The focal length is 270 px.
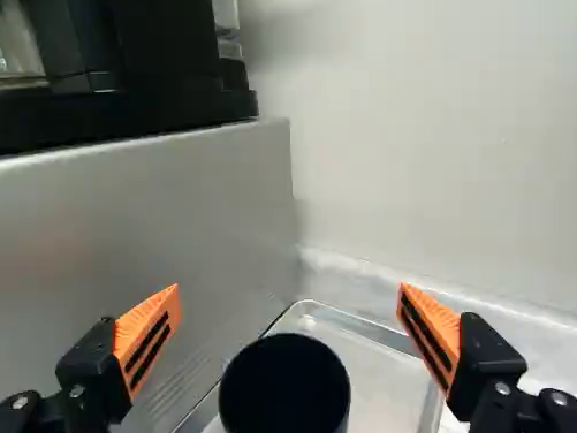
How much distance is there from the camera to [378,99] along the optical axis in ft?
1.20

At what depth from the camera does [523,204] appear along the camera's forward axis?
0.32m

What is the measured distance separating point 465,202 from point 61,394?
15.96 inches

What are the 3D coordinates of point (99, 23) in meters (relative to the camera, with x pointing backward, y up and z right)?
(-0.208, 0.144, -0.141)

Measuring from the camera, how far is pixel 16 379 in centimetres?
16.4

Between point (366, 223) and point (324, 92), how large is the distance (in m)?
0.20

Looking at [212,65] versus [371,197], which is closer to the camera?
[212,65]

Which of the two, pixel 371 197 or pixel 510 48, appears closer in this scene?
pixel 510 48

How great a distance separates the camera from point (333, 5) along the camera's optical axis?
35.8 centimetres

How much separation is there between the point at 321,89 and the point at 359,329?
36.8 cm

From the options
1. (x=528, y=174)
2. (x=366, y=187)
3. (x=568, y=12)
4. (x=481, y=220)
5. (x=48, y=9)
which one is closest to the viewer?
(x=48, y=9)

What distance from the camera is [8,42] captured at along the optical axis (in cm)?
25.5

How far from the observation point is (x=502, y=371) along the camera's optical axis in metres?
0.10

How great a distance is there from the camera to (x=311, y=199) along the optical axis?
0.47 meters

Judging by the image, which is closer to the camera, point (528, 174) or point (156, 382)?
point (156, 382)

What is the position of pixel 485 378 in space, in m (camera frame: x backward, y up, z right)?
(-0.100, -0.061, 0.074)

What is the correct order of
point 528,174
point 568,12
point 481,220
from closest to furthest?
point 568,12
point 528,174
point 481,220

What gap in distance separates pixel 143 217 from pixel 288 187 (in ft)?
0.69

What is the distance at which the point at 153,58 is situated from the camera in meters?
0.24

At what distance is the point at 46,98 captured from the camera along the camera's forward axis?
0.18 m

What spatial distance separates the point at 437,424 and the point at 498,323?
0.15m

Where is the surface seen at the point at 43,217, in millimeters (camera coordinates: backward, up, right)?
(-166, 0, -150)

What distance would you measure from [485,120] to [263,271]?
12.66 inches
